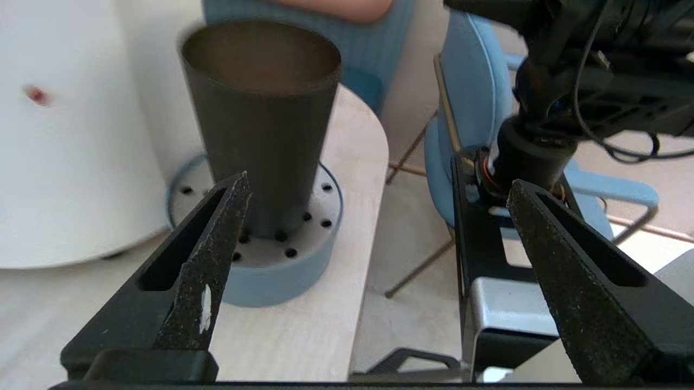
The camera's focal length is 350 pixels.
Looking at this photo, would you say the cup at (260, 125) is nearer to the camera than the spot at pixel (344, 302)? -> yes
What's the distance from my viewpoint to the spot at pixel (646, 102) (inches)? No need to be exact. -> approximately 13 in
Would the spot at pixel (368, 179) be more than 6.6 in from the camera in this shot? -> yes
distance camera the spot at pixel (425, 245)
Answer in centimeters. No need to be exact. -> approximately 129 cm
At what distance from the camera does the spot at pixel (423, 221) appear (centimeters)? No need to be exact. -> approximately 137 cm
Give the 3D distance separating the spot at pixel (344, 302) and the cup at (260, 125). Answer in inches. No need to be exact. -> approximately 6 in
